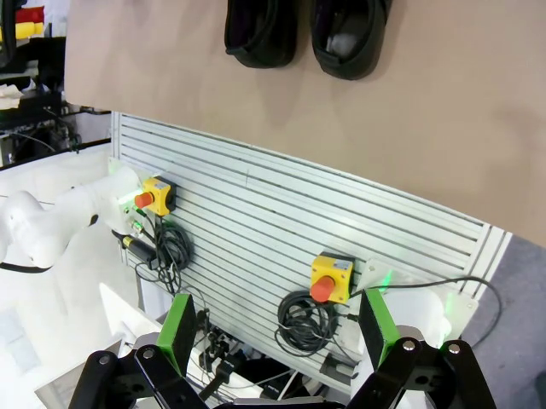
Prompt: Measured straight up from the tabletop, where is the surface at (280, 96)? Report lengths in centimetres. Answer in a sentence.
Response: Its height is 0.0 cm.

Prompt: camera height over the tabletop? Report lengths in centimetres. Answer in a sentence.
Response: It's 39.3 cm up.

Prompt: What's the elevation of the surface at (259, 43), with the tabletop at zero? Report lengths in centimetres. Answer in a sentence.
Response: It's 8.5 cm up.

